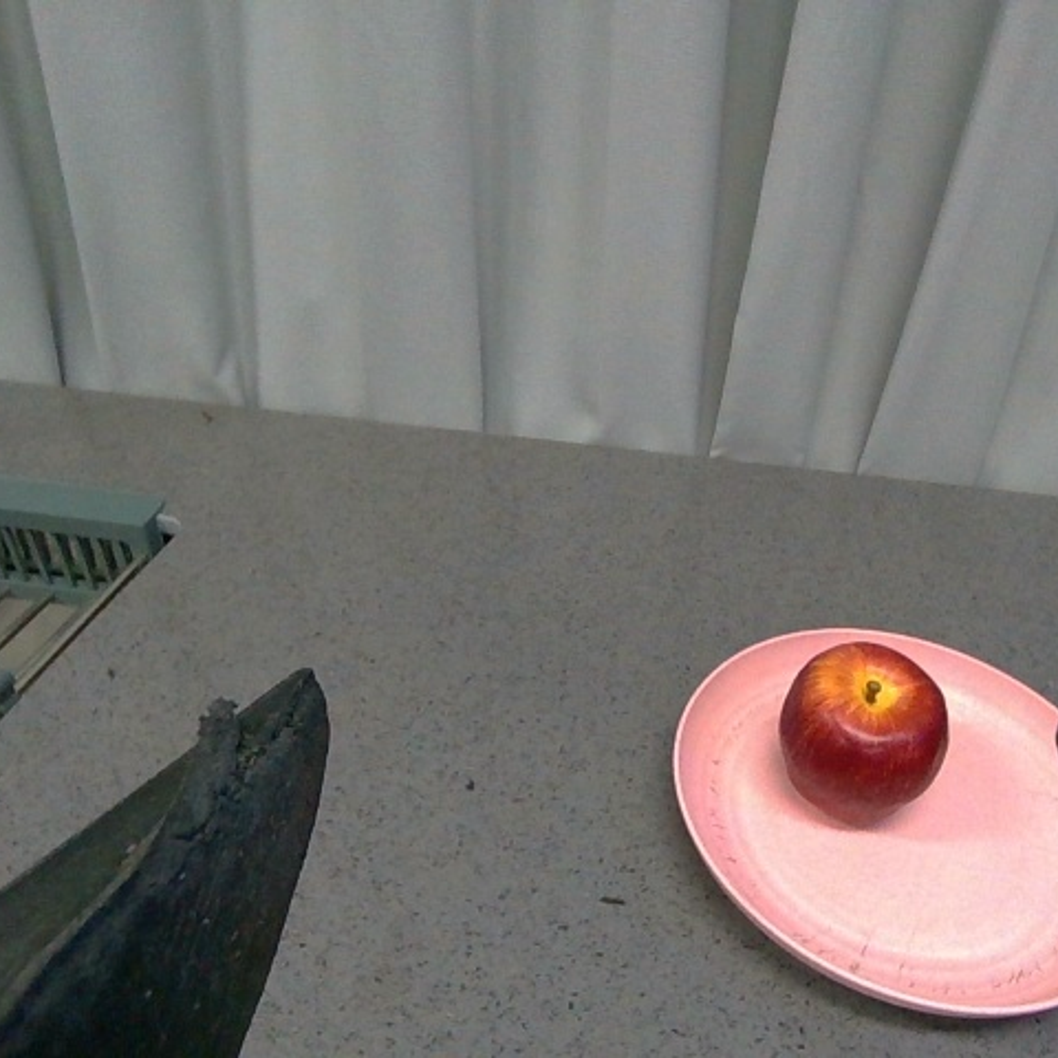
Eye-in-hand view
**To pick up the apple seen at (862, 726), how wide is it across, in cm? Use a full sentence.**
The estimated width of the apple seen at (862, 726) is 7.7 cm.

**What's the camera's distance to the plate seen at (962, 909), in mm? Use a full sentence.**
From the viewpoint of this photo, the plate seen at (962, 909) is 398 mm away.

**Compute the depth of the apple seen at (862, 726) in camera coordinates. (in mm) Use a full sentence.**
The apple seen at (862, 726) appears at a camera distance of 402 mm.

